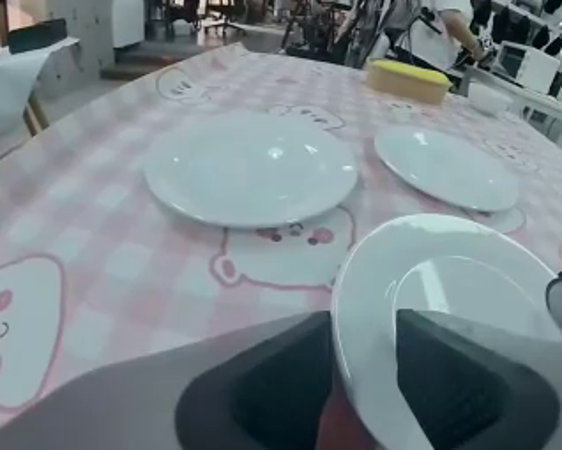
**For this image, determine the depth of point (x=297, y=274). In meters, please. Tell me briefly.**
The camera is separated from point (x=297, y=274) by 0.139 m.

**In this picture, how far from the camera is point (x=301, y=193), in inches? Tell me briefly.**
In camera coordinates, point (x=301, y=193) has a depth of 7.1 in.

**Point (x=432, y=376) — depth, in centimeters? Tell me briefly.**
The range from the camera to point (x=432, y=376) is 8.1 cm.

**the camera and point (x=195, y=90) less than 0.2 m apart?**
No.

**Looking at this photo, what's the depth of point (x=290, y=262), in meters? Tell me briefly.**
In camera coordinates, point (x=290, y=262) has a depth of 0.144 m.

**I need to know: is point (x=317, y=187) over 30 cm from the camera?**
No.

